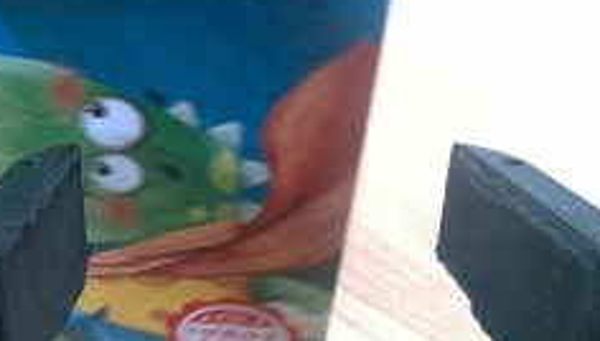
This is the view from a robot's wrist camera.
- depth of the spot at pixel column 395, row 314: 8.0 inches.
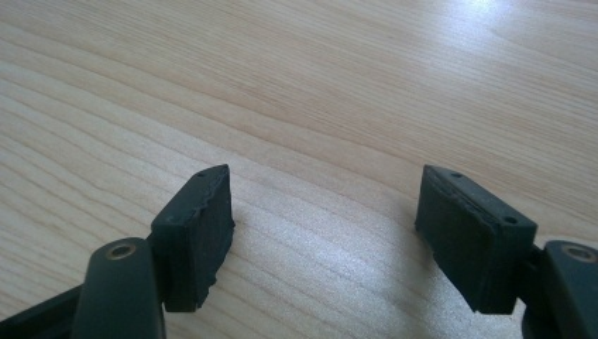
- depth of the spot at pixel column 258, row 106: 5.3 inches.
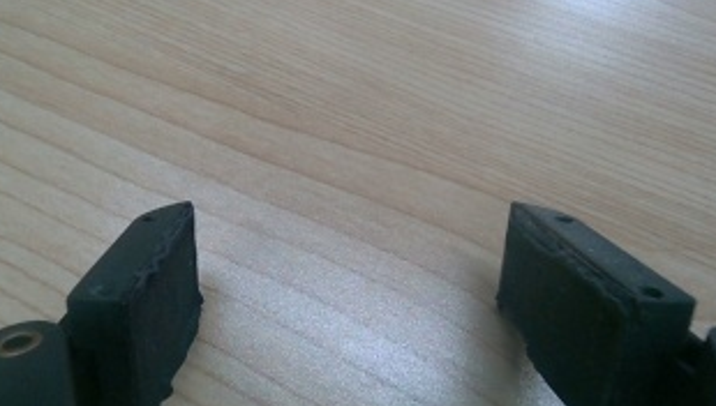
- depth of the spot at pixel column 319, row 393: 3.8 inches.
